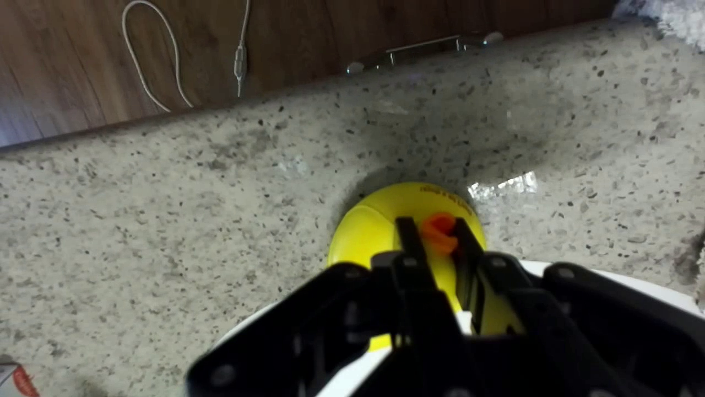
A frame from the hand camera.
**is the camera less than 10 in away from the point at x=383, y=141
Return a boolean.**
true

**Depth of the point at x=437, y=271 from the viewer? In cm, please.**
14.8 cm

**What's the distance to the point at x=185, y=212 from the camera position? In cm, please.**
22.5 cm

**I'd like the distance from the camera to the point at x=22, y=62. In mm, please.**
1158 mm

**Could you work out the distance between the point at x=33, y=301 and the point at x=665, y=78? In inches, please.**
14.8 in

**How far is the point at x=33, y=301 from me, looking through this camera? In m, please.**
0.269 m

